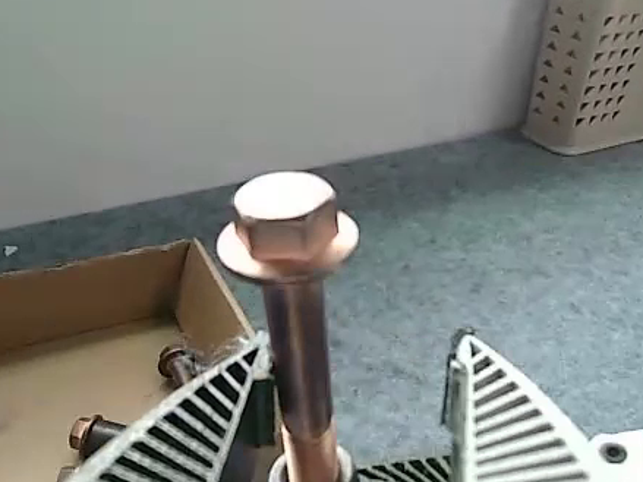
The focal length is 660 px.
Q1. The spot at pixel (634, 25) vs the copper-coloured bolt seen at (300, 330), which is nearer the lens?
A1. copper-coloured bolt seen at (300, 330)

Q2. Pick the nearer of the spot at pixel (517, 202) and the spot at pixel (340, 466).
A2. spot at pixel (340, 466)

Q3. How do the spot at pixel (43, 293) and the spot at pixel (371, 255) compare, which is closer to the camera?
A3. spot at pixel (43, 293)

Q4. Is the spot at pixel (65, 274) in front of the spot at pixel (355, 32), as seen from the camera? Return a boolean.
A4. True

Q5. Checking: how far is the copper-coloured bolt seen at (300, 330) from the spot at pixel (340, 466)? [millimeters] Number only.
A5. 43

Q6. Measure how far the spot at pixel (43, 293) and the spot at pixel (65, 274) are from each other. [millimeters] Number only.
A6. 16

